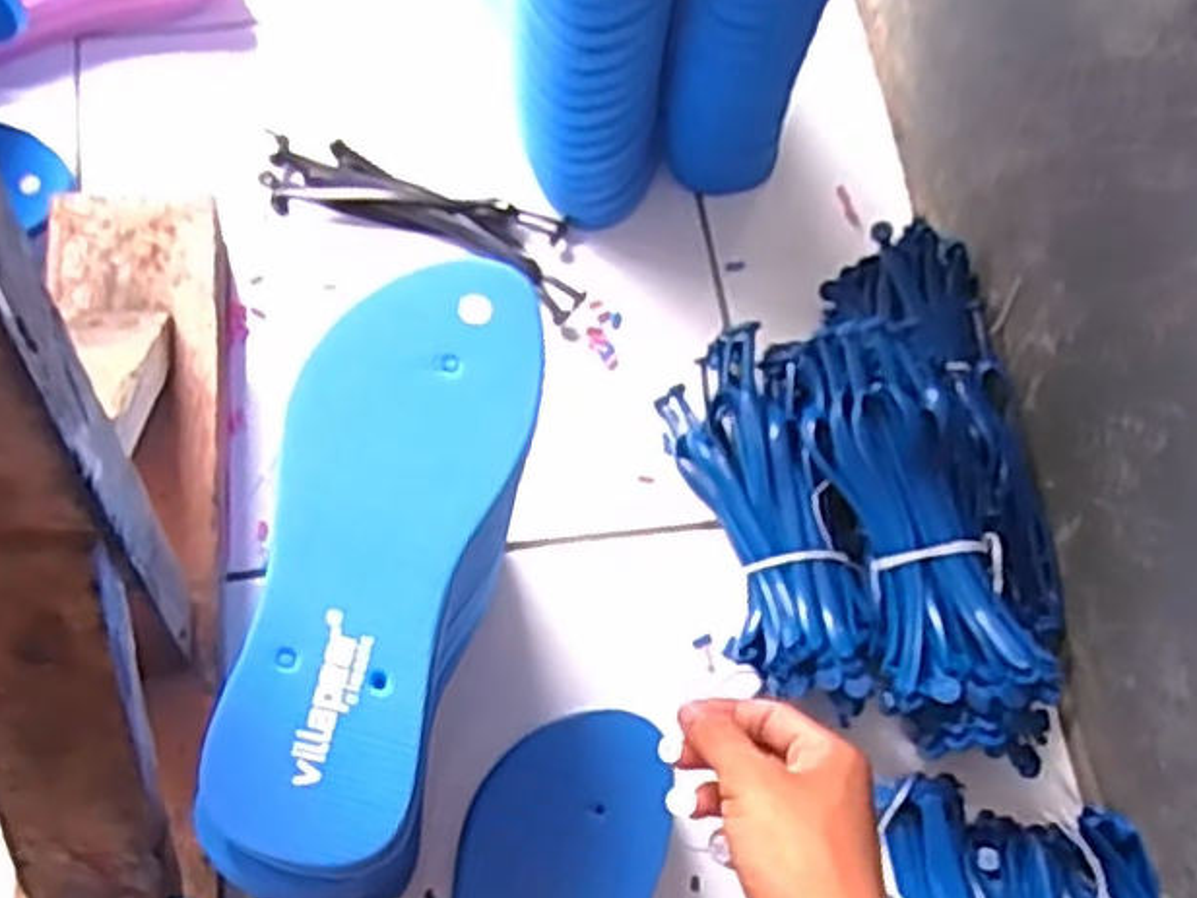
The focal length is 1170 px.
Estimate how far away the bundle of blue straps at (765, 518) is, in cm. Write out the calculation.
Edge pixels: (734, 326), (846, 713)
Physical span ≈ 22.8 cm
Span in the image = √((846 − 734)² + (713 − 326)²) = 403 px
Depth = focal length × physical span / span in the image = 1170 × 22.8 / 403 = 66.2 cm
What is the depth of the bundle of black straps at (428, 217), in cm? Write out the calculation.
Edge pixels: (266, 168), (586, 297)
Physical span ≈ 21.9 cm
Span in the image = √((586 − 266)² + (297 − 168)²) = 345 px
Depth = focal length × physical span / span in the image = 1170 × 21.9 / 345 = 74.3 cm
